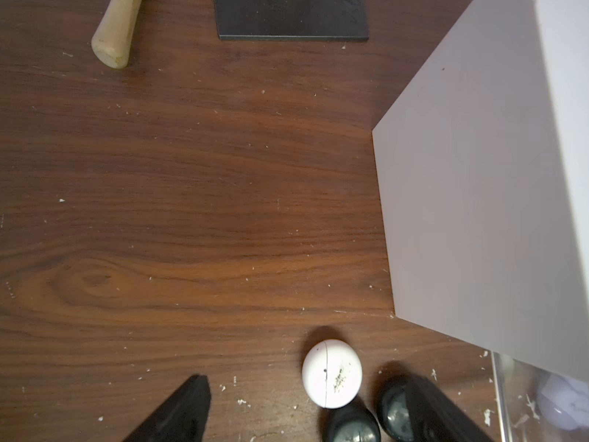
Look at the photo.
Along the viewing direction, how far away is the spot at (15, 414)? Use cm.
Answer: 17.7 cm
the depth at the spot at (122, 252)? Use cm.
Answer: 20.1 cm
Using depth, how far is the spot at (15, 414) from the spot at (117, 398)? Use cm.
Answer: 6.6 cm
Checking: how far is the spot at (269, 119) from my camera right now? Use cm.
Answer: 23.1 cm
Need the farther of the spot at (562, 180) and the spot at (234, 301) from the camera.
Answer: the spot at (234, 301)
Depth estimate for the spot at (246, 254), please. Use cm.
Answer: 21.2 cm
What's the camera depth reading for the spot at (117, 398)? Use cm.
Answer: 18.6 cm
